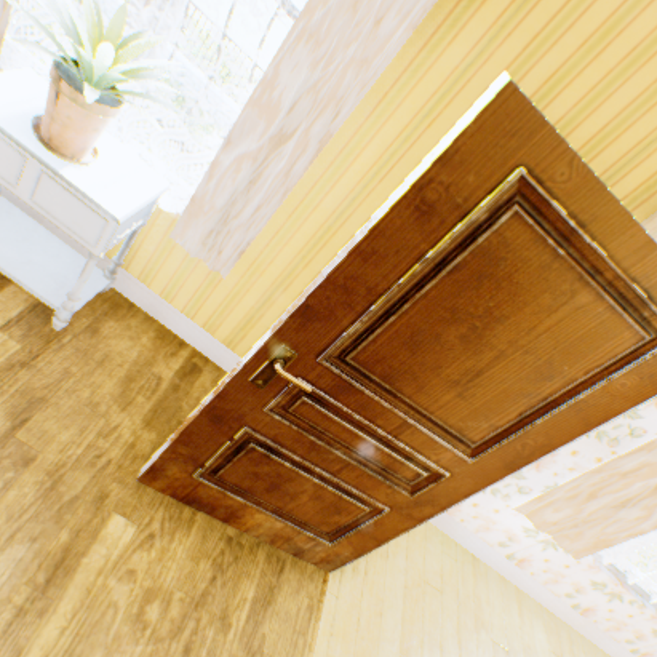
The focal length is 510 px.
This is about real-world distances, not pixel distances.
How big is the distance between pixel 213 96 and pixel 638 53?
629 inches

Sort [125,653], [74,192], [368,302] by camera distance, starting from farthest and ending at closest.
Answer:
[74,192] > [125,653] > [368,302]

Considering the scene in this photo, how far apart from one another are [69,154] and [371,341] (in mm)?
1579

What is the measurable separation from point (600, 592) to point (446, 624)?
153 centimetres

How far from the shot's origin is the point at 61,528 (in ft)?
6.85

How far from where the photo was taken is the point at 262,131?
2.51 metres

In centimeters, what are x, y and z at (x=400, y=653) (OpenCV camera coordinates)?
(43, 192, 281)

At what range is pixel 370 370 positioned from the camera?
1.94 meters

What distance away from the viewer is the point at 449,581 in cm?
351

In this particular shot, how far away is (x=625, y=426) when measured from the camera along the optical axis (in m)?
3.09

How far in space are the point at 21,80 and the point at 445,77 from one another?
1.91 m

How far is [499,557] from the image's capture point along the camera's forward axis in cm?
387

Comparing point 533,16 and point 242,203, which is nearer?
point 533,16

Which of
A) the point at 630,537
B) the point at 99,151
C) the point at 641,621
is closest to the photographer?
the point at 99,151

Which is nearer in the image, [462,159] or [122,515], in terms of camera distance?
[462,159]

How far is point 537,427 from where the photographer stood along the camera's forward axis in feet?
6.78

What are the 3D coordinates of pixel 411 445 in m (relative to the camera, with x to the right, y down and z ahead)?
(0.36, 0.52, 2.18)

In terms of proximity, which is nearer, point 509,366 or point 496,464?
point 509,366

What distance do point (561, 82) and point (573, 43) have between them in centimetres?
13

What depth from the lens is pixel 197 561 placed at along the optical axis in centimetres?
238

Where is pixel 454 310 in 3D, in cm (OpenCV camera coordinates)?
(43, -5, 177)

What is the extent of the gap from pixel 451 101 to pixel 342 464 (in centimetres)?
169

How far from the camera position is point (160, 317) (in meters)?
3.29
